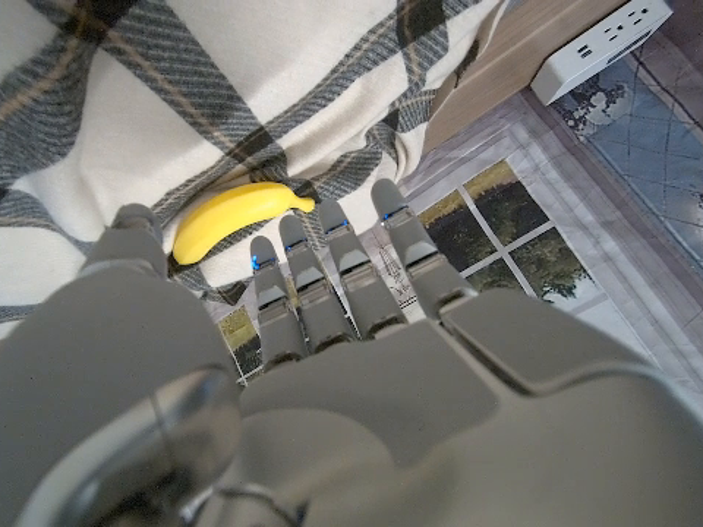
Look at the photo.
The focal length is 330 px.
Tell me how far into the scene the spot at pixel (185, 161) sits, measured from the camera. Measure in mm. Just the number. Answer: 247
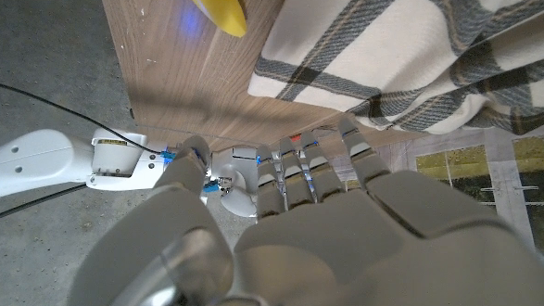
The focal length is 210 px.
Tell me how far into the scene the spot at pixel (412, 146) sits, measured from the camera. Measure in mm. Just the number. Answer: 630
